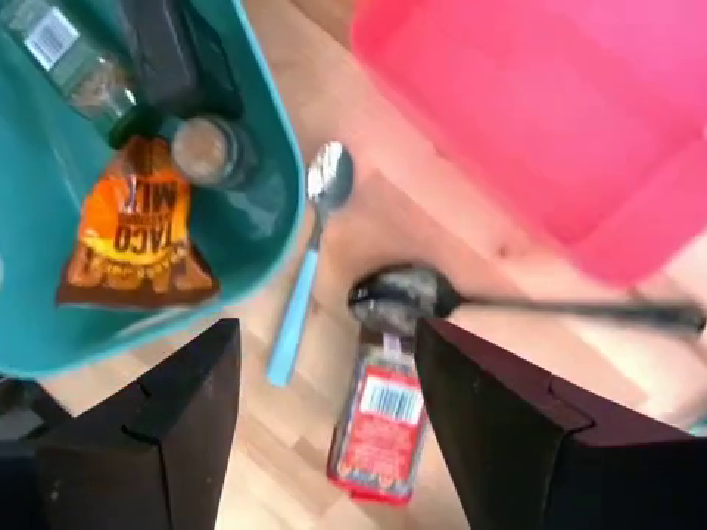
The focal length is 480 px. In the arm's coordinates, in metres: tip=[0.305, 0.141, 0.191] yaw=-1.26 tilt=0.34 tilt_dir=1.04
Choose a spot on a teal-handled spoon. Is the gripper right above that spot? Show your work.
Teal-handled spoon: at (310, 252)
Going straight down, the gripper lands at: (383, 259)
Offset right in the image: about -0.046 m
Offset up in the image: about 0.003 m
Image right, in the arm's axes = (cos(yaw), sin(yaw)) = (cos(-1.26), sin(-1.26)) = (0.306, -0.952)
Image up, in the arm's axes = (-sin(yaw), cos(yaw)) = (0.952, 0.306)
Move = offset right * image right + offset up * image up = -0.046 * (0.306, -0.952) + 0.003 * (0.952, 0.306) = (-0.011, 0.045) m
Target = tip + move = (0.305, 0.141) + (-0.011, 0.045) = (0.294, 0.186) m
Distance to move = sqrt((-0.011)^2 + 0.045^2) = 0.046 m
Lined up (within 0.02 m)? 0.046 >= 0.02, so no
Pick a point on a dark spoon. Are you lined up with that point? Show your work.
Dark spoon: at (414, 295)
Going straight down, the gripper lands at: (383, 259)
Offset right in the image: about 0.020 m
Offset up in the image: about -0.021 m
Image right, in the arm's axes = (cos(yaw), sin(yaw)) = (cos(-1.26), sin(-1.26)) = (0.306, -0.952)
Image up, in the arm's axes = (-sin(yaw), cos(yaw)) = (0.952, 0.306)
Move = offset right * image right + offset up * image up = 0.020 * (0.306, -0.952) + (-0.021) * (0.952, 0.306) = (-0.014, -0.025) m
Target = tip + move = (0.305, 0.141) + (-0.014, -0.025) = (0.291, 0.116) m
Distance to move = sqrt((-0.014)^2 + (-0.025)^2) = 0.029 m
Lined up (within 0.02 m)? 0.029 >= 0.02, so no
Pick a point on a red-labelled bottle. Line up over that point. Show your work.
Red-labelled bottle: at (371, 420)
Going straight down, the gripper lands at: (383, 259)
Offset right in the image: about -0.001 m
Offset up in the image: about -0.082 m
Image right, in the arm's axes = (cos(yaw), sin(yaw)) = (cos(-1.26), sin(-1.26)) = (0.306, -0.952)
Image up, in the arm's axes = (-sin(yaw), cos(yaw)) = (0.952, 0.306)
Move = offset right * image right + offset up * image up = -0.001 * (0.306, -0.952) + (-0.082) * (0.952, 0.306) = (-0.078, -0.024) m
Target = tip + move = (0.305, 0.141) + (-0.078, -0.024) = (0.227, 0.117) m
Distance to move = sqrt((-0.078)^2 + (-0.024)^2) = 0.082 m
Lined up to begin with (within 0.02 m)? 0.082 >= 0.02, so no
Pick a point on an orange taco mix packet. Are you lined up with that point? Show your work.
Orange taco mix packet: at (131, 221)
Going straight down, the gripper lands at: (383, 259)
Offset right in the image: about -0.126 m
Offset up in the image: about 0.025 m
Image right, in the arm's axes = (cos(yaw), sin(yaw)) = (cos(-1.26), sin(-1.26)) = (0.306, -0.952)
Image up, in the arm's axes = (-sin(yaw), cos(yaw)) = (0.952, 0.306)
Move = offset right * image right + offset up * image up = -0.126 * (0.306, -0.952) + 0.025 * (0.952, 0.306) = (-0.015, 0.128) m
Target = tip + move = (0.305, 0.141) + (-0.015, 0.128) = (0.290, 0.269) m
Distance to move = sqrt((-0.015)^2 + 0.128^2) = 0.129 m
Lined up (within 0.02 m)? 0.129 >= 0.02, so no
